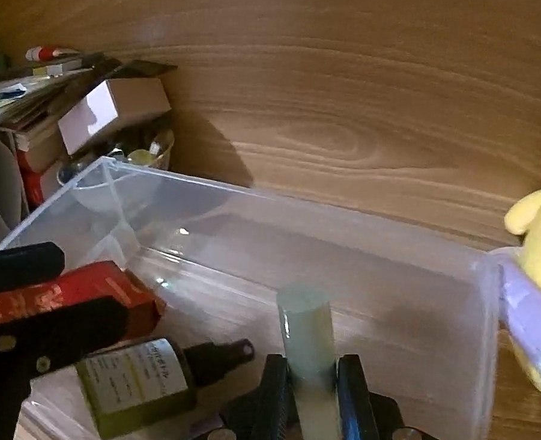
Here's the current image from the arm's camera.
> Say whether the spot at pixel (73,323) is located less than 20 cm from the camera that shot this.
yes
